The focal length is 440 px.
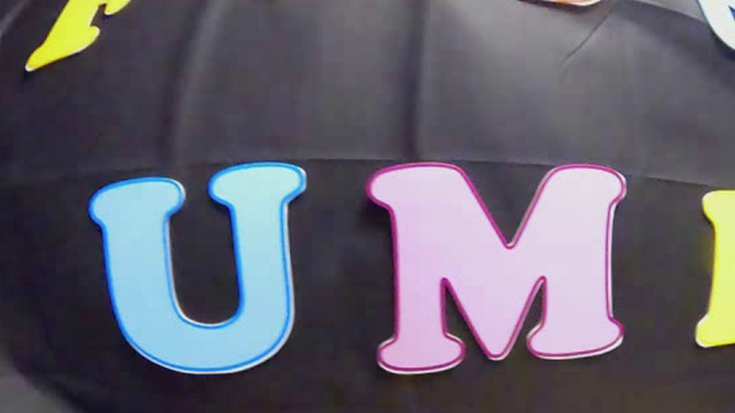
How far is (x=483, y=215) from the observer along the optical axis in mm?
590

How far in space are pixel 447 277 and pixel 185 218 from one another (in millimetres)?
400

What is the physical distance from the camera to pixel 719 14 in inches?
26.87

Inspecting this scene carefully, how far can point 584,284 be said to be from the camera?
1.857 ft

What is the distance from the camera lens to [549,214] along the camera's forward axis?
0.585 meters

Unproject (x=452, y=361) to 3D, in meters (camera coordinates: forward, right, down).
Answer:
(0.568, 0.113, 0.247)

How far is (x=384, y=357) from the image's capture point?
57.5cm

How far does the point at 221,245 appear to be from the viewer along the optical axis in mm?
607

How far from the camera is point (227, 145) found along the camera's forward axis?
626 mm

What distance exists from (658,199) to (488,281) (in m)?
0.329

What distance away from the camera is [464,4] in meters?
0.667

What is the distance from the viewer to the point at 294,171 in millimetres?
616

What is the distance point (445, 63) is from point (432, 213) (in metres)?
0.272

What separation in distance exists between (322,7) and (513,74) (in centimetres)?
34.8

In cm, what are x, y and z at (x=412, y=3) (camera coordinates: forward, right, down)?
(66.9, 4.6, -39.8)

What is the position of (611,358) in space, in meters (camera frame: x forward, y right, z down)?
(0.551, 0.369, 0.262)

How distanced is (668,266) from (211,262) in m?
0.711

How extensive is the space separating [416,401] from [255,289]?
297mm
